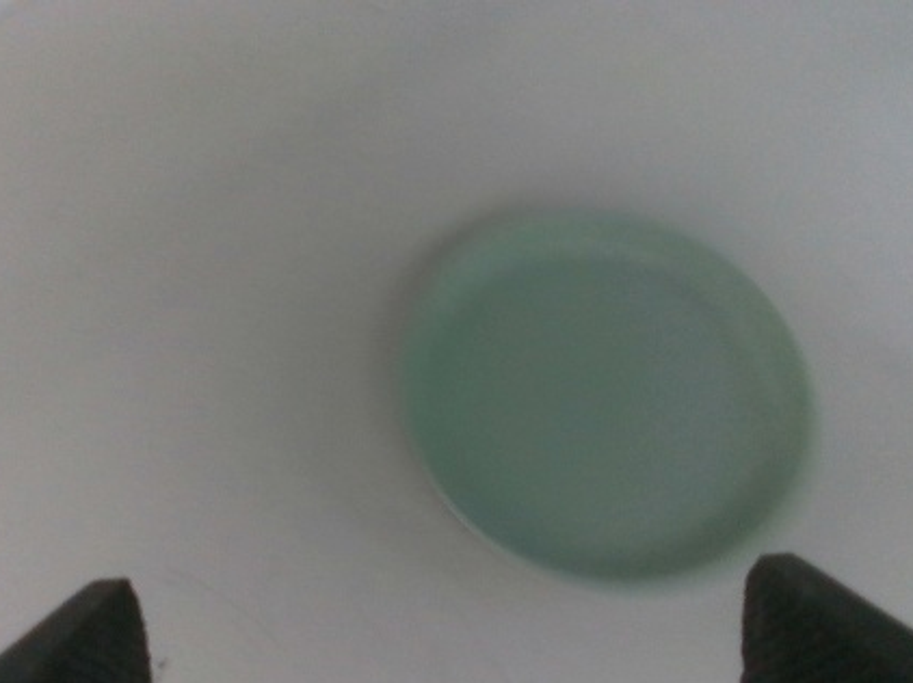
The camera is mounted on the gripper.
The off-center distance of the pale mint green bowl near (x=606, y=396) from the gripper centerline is 0.084 m right.
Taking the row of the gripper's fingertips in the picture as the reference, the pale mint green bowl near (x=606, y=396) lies above it.
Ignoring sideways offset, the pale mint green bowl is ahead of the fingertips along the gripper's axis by 0.329 m.
